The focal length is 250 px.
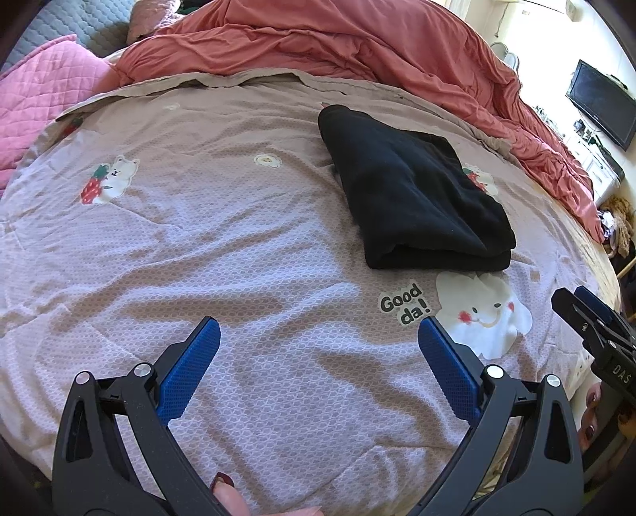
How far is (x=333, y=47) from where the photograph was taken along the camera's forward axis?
17.68 inches

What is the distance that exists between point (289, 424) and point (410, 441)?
8.1cm

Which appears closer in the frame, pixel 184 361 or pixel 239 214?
pixel 184 361

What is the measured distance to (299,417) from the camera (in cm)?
12.0

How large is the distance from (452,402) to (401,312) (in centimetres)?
11.7

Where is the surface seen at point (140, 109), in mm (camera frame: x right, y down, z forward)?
(-345, -283, 323)

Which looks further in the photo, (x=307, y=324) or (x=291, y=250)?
(x=291, y=250)

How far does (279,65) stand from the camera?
18.21 inches

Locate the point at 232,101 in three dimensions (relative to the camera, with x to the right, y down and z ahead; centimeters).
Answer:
(-15.3, -27.5, 36.2)

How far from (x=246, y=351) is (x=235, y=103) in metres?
0.41

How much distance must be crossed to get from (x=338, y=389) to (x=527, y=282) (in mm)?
264

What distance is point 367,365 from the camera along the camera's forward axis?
14.6 centimetres

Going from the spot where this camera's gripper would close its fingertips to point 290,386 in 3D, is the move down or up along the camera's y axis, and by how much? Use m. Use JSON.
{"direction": "down", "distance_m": 0.045}

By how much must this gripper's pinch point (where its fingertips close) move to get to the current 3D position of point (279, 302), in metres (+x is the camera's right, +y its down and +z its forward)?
(-0.026, -0.001, 0.034)

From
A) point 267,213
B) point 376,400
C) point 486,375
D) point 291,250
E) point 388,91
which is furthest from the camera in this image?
point 388,91

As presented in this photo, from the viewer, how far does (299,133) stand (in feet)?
1.09

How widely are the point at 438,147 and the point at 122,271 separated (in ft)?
1.34

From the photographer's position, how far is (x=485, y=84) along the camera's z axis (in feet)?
1.82

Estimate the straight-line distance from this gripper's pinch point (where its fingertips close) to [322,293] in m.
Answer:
0.05

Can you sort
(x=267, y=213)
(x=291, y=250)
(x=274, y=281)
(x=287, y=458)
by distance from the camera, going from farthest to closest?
(x=267, y=213), (x=291, y=250), (x=274, y=281), (x=287, y=458)

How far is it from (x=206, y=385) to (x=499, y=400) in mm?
145

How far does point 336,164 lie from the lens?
261 millimetres

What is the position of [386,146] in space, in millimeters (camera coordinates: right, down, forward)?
(71, -110, 227)

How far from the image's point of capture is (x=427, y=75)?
48.9cm

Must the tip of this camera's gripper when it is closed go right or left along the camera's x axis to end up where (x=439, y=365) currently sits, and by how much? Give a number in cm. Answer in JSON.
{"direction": "right", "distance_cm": 4.8}

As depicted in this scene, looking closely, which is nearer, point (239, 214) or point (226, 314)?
point (226, 314)

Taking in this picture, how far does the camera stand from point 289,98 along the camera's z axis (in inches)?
15.43
